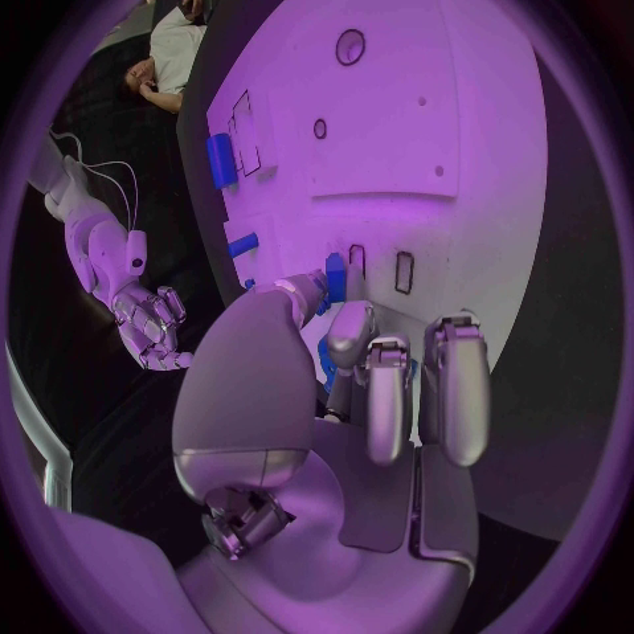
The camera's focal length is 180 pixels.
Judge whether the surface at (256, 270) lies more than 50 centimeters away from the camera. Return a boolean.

False

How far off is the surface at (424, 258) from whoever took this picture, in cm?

Maybe 9.7 centimeters.

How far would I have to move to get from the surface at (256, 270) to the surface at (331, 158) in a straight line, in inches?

7.3 inches

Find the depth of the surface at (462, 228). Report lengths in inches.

3.0 inches or so.

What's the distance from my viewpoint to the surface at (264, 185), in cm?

Depth: 18.4 centimeters.

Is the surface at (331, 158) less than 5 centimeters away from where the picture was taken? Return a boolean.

False

